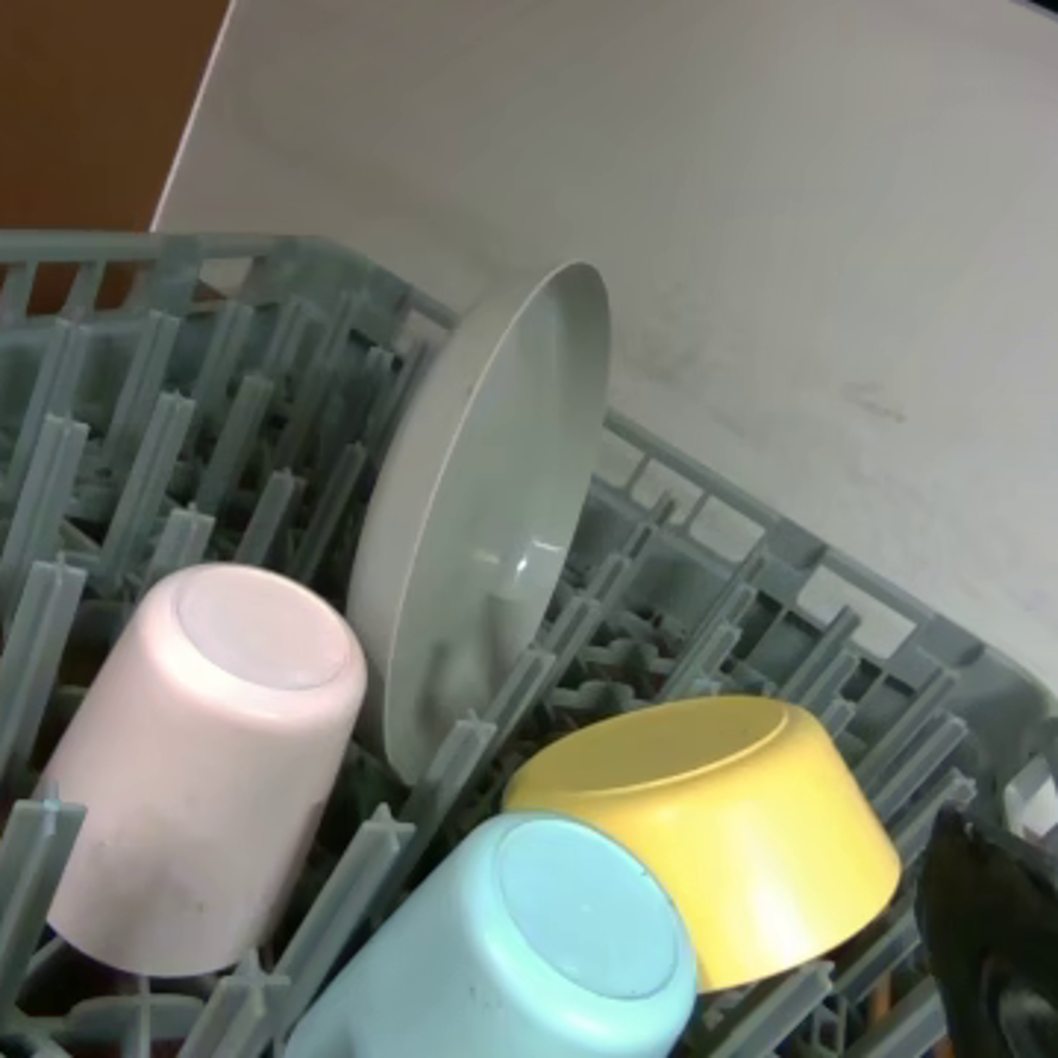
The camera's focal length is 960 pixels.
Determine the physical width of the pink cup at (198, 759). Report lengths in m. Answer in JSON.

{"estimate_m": 0.06}

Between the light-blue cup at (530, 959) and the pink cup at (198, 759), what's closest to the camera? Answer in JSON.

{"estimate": "light-blue cup"}

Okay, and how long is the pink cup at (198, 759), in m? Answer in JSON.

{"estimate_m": 0.10}

